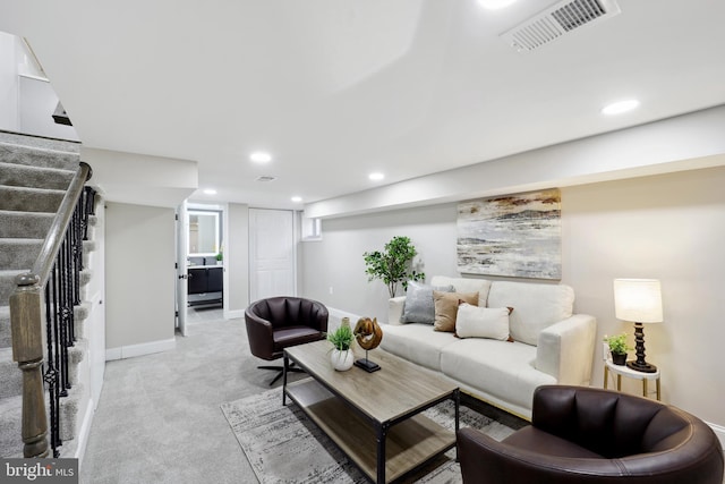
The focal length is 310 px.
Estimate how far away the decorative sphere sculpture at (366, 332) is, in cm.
240.4
